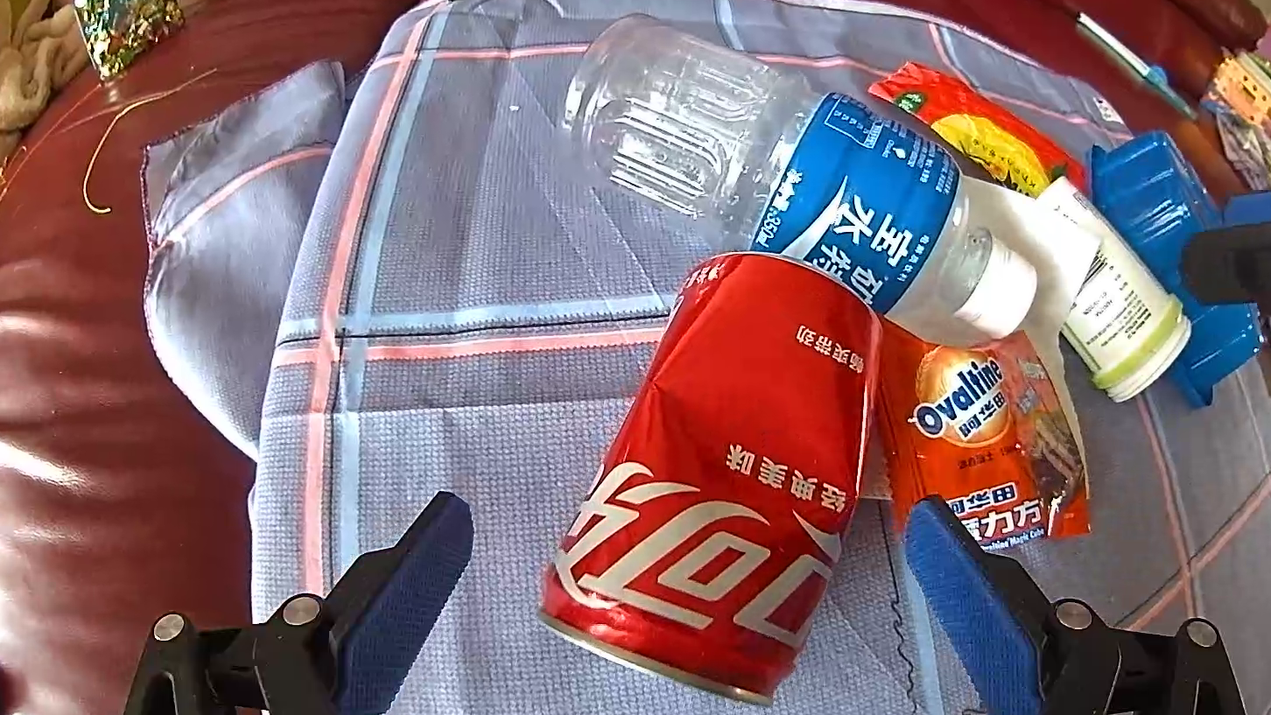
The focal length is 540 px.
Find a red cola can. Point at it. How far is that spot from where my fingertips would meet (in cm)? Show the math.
Where the fingertips would meet: at (682, 491), depth ~ 13.1 cm
Red cola can: at (698, 556), depth ~ 8.8 cm
Ahead = object depth - fingertip depth = 8.8 - 13.1 = -4.3 cm
Right of the fingertips ~ 0.3 cm
Down from the fingertips ~ 0.1 cm
Distance = sqrt(ahead**2 + right**2 + down**2) = sqrt((-4.3)**2 + 0.3**2 + 0.1**2) = 4.3 cm
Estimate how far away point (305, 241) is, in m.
0.162
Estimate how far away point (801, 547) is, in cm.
9.5
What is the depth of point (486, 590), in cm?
12.4
